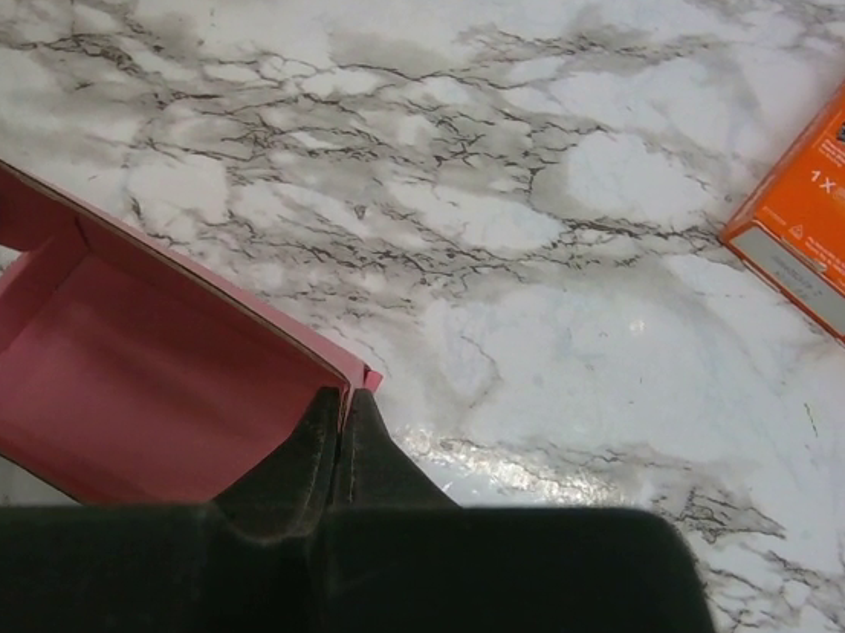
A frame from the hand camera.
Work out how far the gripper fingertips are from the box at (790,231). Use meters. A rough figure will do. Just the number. 0.20
